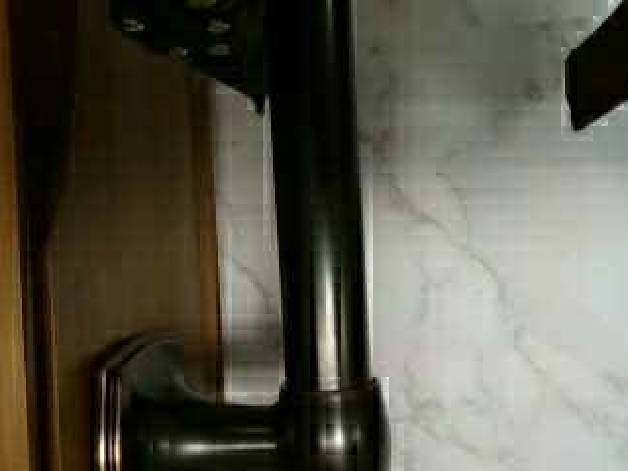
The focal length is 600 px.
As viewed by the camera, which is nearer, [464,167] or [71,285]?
[71,285]

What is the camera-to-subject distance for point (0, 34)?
0.102m

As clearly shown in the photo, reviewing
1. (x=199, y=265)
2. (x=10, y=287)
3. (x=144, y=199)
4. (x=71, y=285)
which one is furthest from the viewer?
(x=199, y=265)

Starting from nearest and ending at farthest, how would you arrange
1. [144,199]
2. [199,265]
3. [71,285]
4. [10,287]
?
[10,287] < [71,285] < [144,199] < [199,265]

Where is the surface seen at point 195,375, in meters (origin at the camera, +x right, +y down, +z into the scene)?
(-0.039, 0.046, 0.197)

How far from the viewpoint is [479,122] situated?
21.8 centimetres

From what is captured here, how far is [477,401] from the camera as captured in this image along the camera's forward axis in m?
0.219

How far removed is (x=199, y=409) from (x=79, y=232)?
5.3 centimetres

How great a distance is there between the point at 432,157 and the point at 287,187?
93 millimetres

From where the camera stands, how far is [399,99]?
22.2 centimetres

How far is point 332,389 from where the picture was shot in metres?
0.142

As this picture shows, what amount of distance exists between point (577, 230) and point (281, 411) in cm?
12.8

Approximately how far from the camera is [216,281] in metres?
0.224

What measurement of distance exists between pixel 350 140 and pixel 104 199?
0.196 feet

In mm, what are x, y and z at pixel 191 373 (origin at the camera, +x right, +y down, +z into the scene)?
(-40, 45, 195)

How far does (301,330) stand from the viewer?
0.471 feet

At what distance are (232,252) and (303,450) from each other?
0.099 meters

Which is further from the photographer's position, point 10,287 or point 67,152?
point 67,152

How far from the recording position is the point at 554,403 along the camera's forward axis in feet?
0.709

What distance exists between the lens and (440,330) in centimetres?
22.1

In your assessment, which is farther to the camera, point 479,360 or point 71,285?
point 479,360

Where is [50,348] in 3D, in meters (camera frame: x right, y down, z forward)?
(-0.050, 0.021, 0.113)

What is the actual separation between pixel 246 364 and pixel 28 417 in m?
0.126
